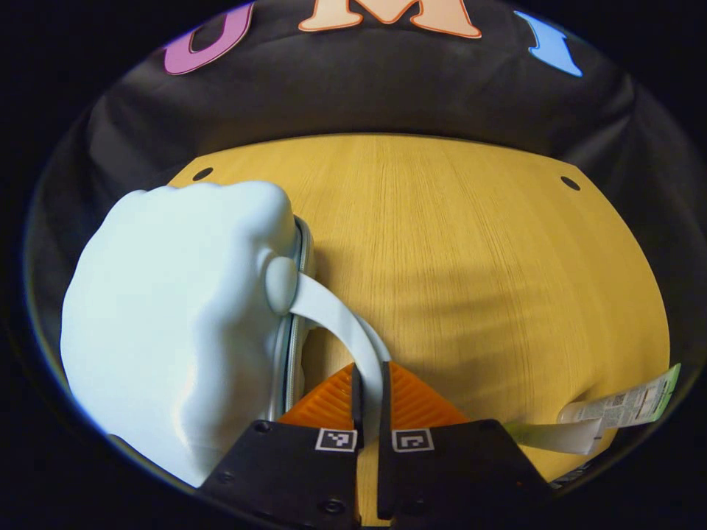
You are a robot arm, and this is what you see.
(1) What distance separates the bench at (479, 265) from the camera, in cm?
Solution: 24.8 cm.
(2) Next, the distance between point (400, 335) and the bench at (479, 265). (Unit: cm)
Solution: 13.4 cm.
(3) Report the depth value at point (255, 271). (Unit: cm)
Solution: 12.6 cm.
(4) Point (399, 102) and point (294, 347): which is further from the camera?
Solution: Point (399, 102).
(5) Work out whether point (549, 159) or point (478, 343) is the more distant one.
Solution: Point (549, 159).
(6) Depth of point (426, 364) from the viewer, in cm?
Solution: 18.4 cm.
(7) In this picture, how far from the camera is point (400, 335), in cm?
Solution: 20.5 cm.
